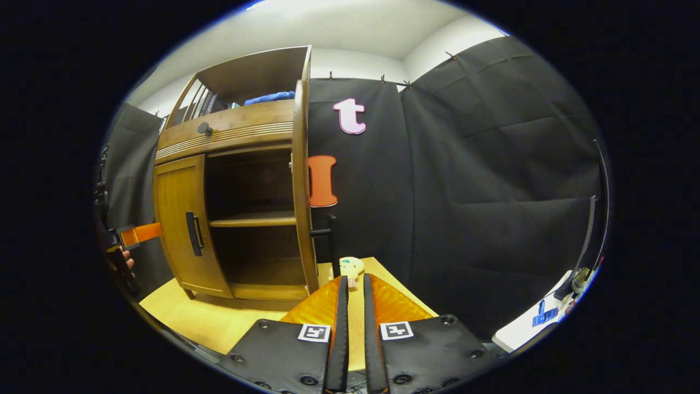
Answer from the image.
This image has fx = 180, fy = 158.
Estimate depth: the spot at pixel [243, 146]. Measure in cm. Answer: approx. 39.7cm
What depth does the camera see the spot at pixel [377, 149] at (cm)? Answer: approx. 105.6cm
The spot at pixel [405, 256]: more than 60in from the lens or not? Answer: no
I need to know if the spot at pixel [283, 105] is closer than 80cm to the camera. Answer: yes
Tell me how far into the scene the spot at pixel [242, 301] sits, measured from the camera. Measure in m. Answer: approx. 0.475m
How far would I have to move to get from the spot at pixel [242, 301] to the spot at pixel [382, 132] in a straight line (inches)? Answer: approx. 50.9in
